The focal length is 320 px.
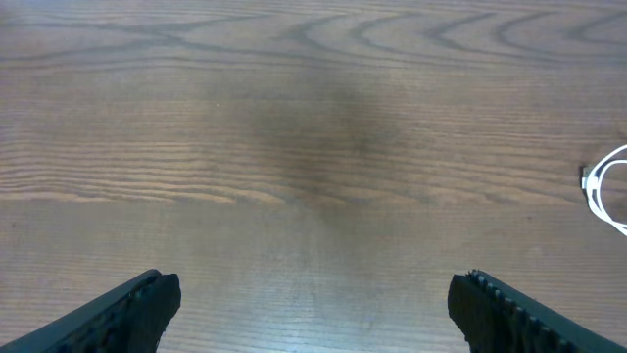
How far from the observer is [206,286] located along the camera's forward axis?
36.0cm

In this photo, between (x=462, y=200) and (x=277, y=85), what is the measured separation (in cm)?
28.2

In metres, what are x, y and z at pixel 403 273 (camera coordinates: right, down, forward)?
(0.098, 0.108, 0.358)

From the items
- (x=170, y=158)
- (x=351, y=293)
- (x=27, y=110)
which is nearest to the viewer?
(x=351, y=293)

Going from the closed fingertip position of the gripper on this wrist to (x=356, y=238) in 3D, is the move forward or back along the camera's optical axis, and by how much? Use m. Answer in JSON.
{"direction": "forward", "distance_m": 0.276}

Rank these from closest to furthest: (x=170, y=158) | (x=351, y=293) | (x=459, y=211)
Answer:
(x=351, y=293), (x=459, y=211), (x=170, y=158)

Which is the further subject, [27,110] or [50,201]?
[27,110]

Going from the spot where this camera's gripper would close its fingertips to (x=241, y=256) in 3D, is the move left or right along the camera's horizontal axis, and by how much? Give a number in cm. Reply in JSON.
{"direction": "left", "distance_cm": 8.5}

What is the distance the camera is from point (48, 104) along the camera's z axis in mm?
444

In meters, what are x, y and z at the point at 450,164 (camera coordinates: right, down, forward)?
(0.167, -0.016, 0.395)

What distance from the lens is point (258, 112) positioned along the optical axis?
42.7 cm

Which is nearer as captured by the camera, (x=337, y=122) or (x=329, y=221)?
(x=329, y=221)

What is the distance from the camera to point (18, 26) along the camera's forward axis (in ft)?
1.606

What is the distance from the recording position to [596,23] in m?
0.450

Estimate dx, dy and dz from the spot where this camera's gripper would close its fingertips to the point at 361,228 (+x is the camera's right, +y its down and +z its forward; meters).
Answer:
(0.054, 0.027, 0.279)

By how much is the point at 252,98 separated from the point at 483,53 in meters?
0.328

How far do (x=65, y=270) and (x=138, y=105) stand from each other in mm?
225

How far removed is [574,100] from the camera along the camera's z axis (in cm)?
41.5

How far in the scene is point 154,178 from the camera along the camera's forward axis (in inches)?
15.87

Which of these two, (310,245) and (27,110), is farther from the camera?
(27,110)

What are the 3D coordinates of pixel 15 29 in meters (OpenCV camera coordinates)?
(-0.465, -0.227, 0.488)

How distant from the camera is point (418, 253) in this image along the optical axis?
363mm

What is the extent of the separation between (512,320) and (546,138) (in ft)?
1.384

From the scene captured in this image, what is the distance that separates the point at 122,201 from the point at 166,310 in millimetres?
364

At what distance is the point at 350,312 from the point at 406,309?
6.1 cm

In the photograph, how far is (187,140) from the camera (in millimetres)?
418

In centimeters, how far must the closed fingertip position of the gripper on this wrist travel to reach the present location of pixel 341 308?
27.8
